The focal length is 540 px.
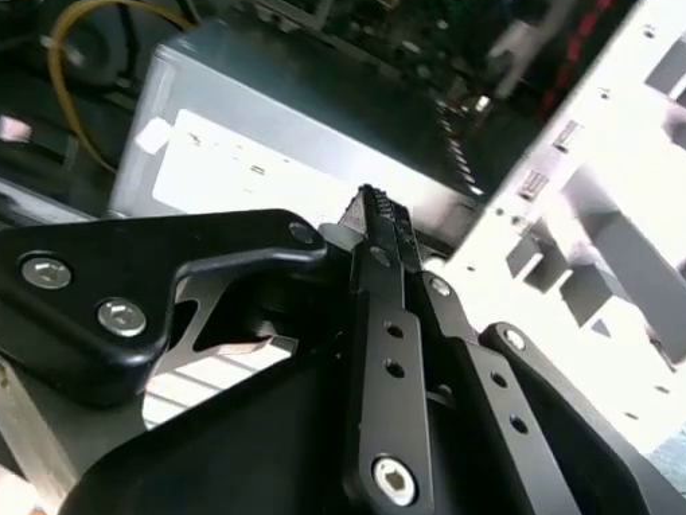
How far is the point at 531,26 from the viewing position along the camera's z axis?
0.721 ft

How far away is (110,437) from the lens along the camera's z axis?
72 millimetres

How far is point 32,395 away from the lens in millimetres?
71

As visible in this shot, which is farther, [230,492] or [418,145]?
[418,145]

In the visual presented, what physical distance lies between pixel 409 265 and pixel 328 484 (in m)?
0.07

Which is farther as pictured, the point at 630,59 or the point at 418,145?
the point at 418,145

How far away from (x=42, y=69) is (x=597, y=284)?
16.21 inches

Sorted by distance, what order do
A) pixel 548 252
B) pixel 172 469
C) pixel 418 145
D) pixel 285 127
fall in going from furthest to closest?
pixel 548 252
pixel 418 145
pixel 285 127
pixel 172 469

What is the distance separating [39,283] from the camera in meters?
0.07

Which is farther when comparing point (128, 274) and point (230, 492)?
point (128, 274)

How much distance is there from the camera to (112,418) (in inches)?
2.92

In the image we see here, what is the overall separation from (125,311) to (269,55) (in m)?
0.20

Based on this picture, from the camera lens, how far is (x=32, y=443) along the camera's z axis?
2.87 inches

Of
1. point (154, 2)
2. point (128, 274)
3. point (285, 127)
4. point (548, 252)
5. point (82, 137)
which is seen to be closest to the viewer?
point (128, 274)

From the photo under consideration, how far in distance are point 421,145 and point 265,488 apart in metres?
0.21

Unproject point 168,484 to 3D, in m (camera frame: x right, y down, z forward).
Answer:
(-0.020, 0.026, 0.060)

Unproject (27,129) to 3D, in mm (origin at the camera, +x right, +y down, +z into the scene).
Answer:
(-131, -53, 217)

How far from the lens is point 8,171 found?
22.0 centimetres

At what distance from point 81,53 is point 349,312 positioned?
327 millimetres

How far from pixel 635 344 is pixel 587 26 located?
356 millimetres

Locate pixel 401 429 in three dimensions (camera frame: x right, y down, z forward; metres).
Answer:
(0.008, 0.024, 0.075)

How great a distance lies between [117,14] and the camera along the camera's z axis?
327mm

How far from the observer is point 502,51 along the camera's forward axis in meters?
0.25
